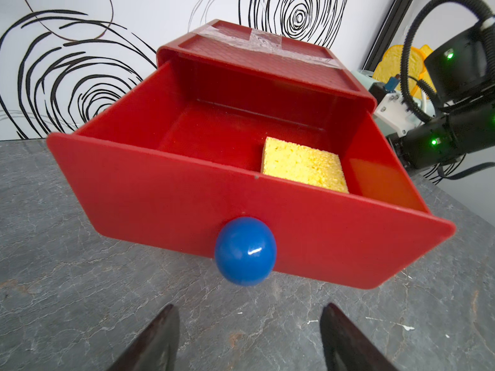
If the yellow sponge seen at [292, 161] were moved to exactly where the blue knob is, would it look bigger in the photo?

yes

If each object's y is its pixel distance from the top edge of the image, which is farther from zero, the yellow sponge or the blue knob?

the blue knob

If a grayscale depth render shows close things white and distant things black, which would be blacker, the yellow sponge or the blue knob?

the yellow sponge

